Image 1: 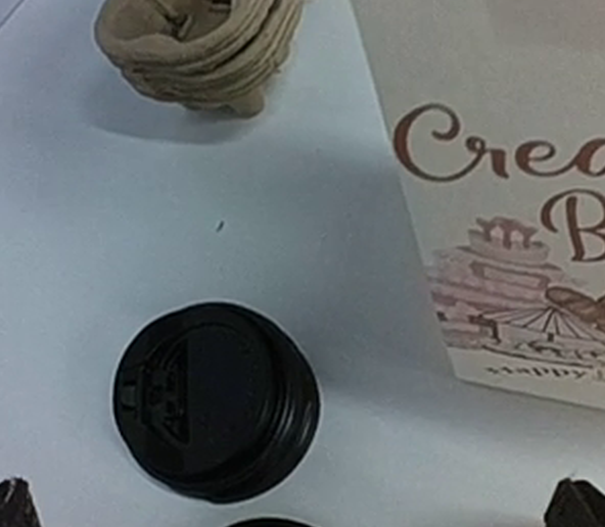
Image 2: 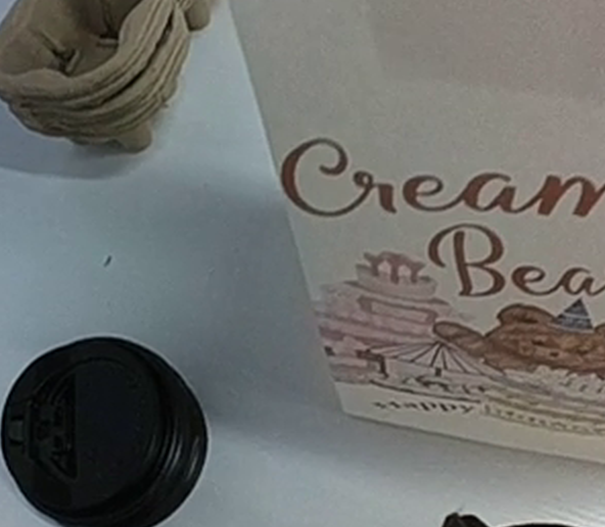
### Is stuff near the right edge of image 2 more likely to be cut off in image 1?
yes

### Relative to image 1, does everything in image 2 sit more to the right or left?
left

